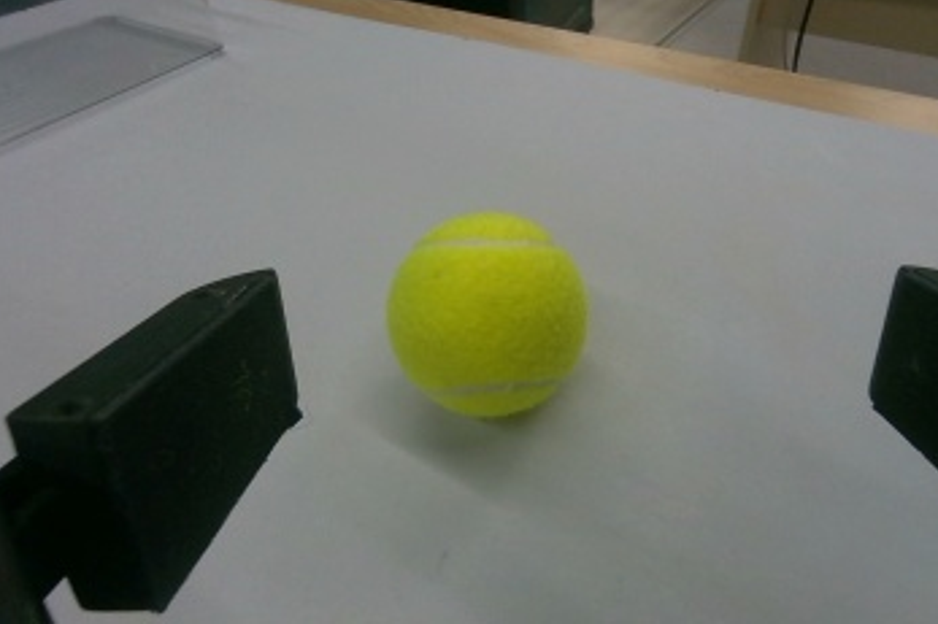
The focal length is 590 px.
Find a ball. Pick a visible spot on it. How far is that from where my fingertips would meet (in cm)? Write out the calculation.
Where the fingertips would meet: pixel (586, 333), depth ≈ 11.2 cm
Ball: pixel (490, 312), depth ≈ 16.8 cm
Ahead = object depth - fingertip depth = 16.8 - 11.2 = 5.6 cm
Right of the fingertips ≈ -2.3 cm
Down from the fingertips ≈ -0.3 cm
Straight-line distance = √(ahead² + right² + down²) = √(5.6² + (-2.3)² + (-0.3)²) = 6.1 cm
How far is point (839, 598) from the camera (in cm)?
16.0
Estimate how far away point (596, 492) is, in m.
0.186
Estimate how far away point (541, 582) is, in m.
0.166
